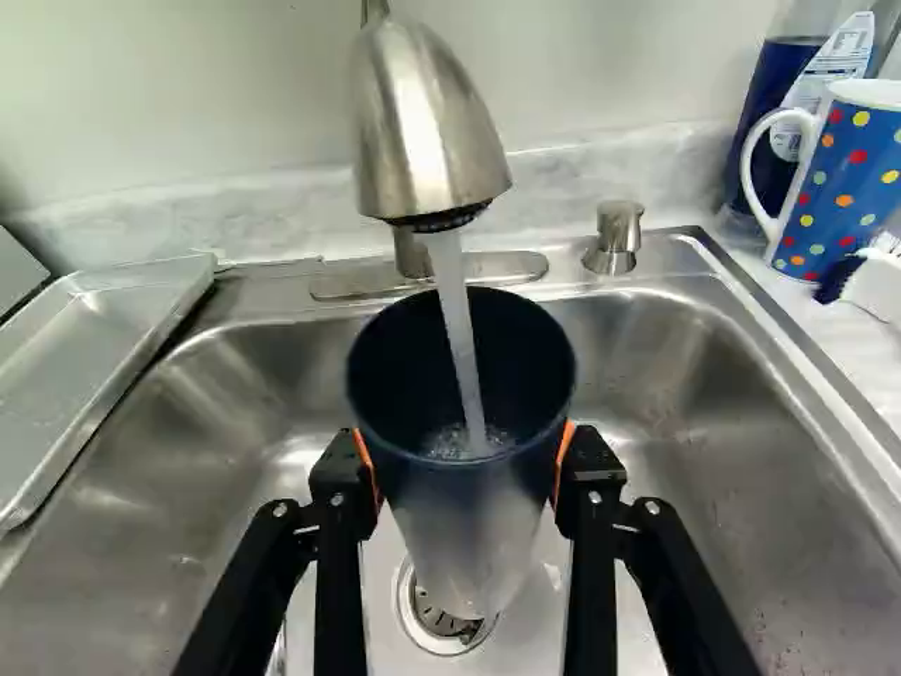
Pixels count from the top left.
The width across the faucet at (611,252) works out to four centimetres.
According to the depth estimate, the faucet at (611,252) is thirty-five centimetres from the camera.
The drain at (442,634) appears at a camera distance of thirty-three centimetres.
